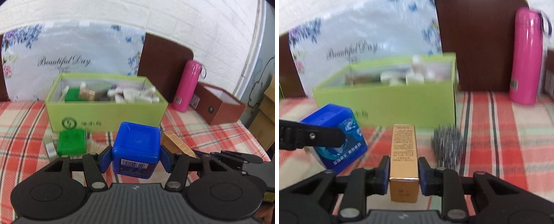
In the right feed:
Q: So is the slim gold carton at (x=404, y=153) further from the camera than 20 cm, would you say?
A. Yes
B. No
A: B
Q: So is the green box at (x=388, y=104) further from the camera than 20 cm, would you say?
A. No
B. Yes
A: B
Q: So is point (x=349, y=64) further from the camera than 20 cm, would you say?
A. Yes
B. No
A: A
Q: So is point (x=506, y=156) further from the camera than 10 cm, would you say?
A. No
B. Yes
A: B
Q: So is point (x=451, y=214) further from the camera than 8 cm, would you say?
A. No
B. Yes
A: A
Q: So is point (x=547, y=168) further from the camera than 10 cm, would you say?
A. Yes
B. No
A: A
